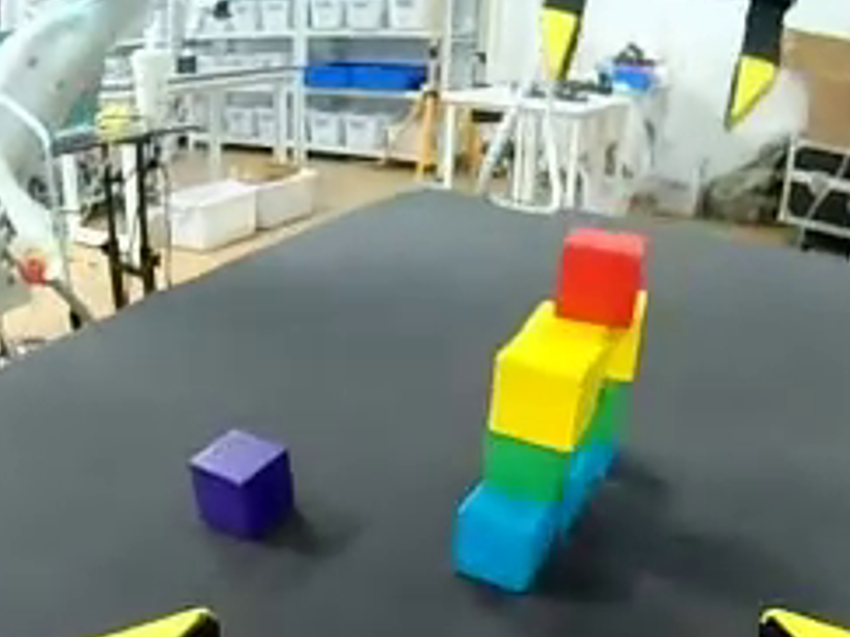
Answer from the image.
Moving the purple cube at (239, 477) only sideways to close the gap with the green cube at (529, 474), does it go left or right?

right

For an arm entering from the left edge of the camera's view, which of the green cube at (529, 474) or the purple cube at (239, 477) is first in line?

the purple cube

